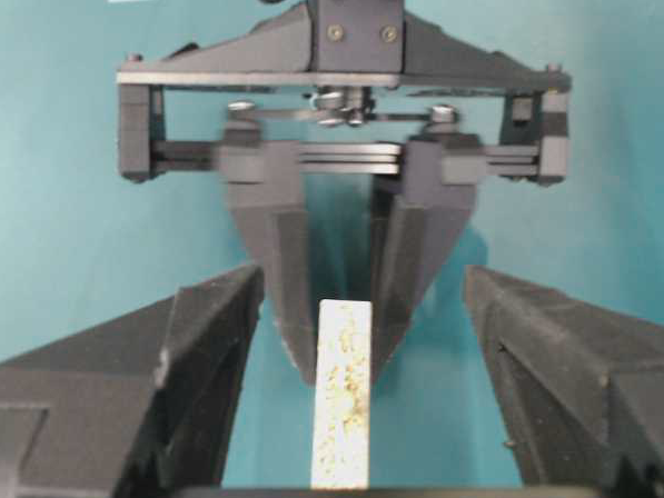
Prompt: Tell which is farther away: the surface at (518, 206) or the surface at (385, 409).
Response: That's the surface at (518, 206).

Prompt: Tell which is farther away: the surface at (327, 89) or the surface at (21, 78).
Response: That's the surface at (21, 78).

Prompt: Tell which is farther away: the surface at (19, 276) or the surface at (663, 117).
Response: That's the surface at (663, 117).

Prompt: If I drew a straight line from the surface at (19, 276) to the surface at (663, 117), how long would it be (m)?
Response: About 0.288 metres, straight-line.

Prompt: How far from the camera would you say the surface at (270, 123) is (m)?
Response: I'd estimate 0.328 metres.

